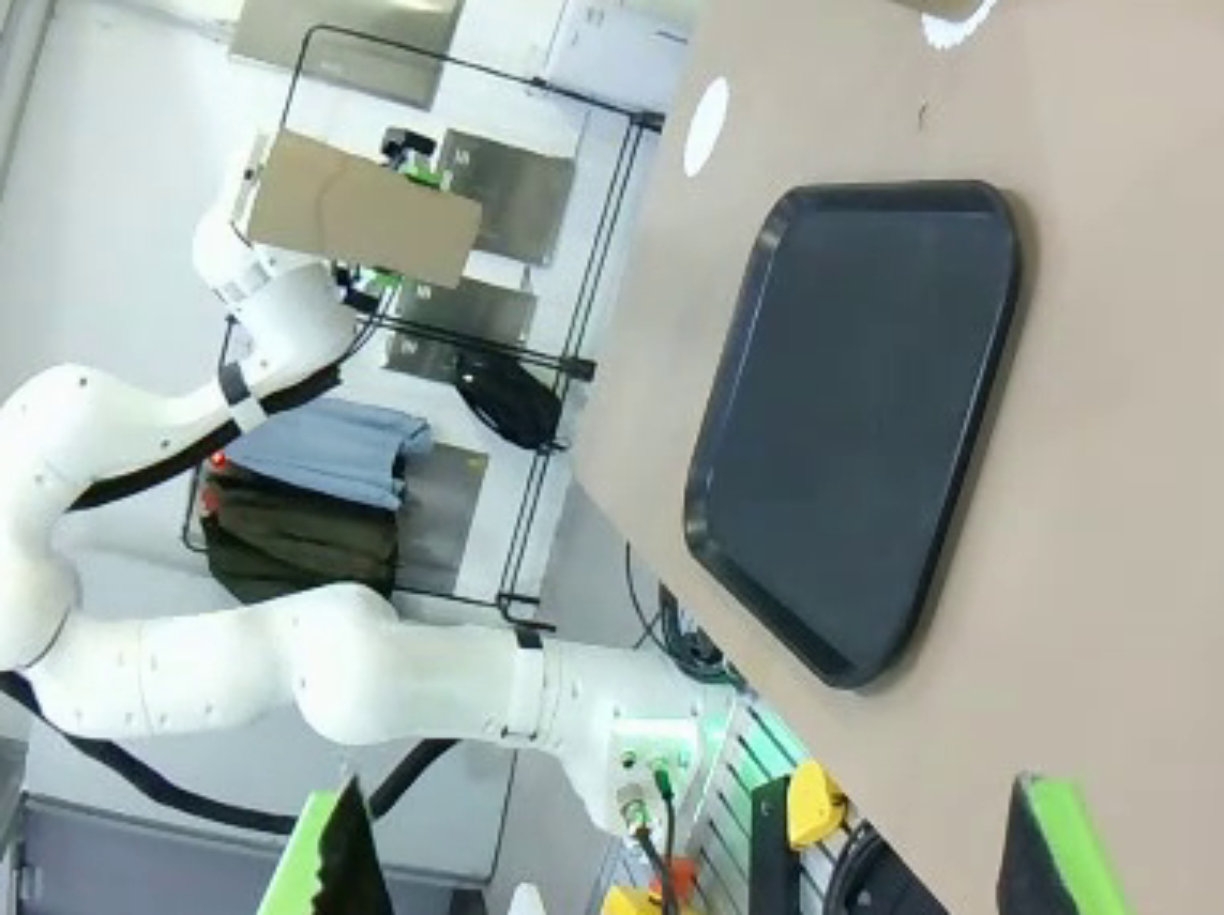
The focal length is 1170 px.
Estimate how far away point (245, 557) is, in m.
4.035
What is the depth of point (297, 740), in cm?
436.5
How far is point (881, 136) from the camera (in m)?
0.691
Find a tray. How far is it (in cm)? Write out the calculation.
Location: (872, 425)
Endpoints: (783, 643), (916, 183)
Apparent size = √((916 − 783)² + (643 − 183)²) = 479 px
Real size ≈ 26.5 cm
Distance = focal length × real size / apparent size = 1170 × 26.5 / 479 = 64.7 cm
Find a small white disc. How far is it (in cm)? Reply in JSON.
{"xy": [701, 123], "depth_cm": 104.5}
